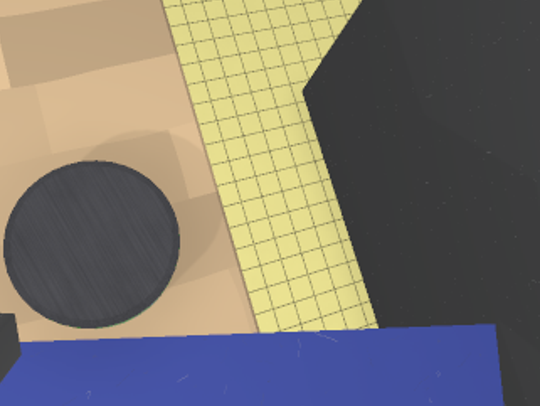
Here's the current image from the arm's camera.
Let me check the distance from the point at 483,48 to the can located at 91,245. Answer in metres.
0.484
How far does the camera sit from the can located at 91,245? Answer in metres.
0.298
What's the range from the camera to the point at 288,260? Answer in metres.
1.093
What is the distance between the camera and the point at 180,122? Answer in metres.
0.357
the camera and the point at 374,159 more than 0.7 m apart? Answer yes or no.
Yes.
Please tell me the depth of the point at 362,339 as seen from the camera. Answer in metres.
0.352
